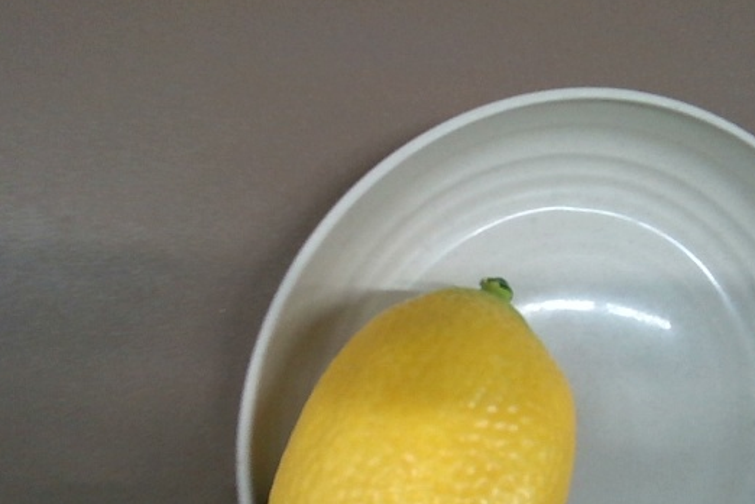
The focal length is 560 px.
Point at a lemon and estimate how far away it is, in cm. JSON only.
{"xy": [418, 496], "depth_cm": 10.0}
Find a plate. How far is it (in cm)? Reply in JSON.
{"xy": [692, 283], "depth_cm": 17.8}
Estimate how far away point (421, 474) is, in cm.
10.1
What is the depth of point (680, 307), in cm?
17.9
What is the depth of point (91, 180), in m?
0.151
